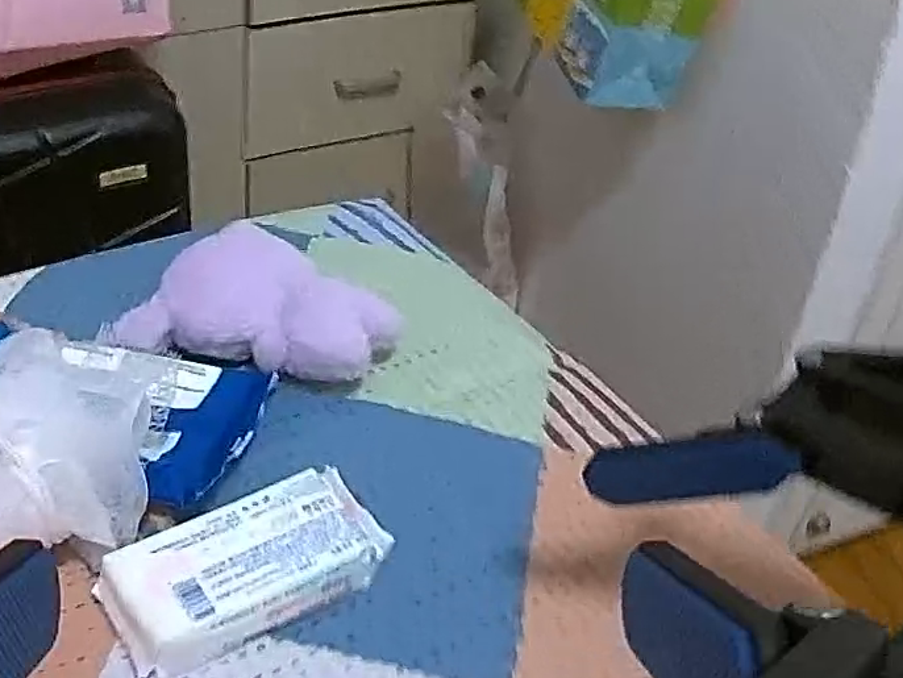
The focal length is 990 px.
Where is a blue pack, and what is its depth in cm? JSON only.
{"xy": [209, 421], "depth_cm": 35.5}
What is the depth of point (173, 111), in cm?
95.1
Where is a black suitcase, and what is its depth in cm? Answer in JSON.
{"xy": [12, 184], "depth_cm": 88.9}
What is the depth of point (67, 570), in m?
0.317
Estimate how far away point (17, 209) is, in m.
0.903
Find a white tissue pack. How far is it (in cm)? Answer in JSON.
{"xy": [249, 566], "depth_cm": 29.7}
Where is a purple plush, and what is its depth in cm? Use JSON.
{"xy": [262, 303], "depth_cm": 39.7}
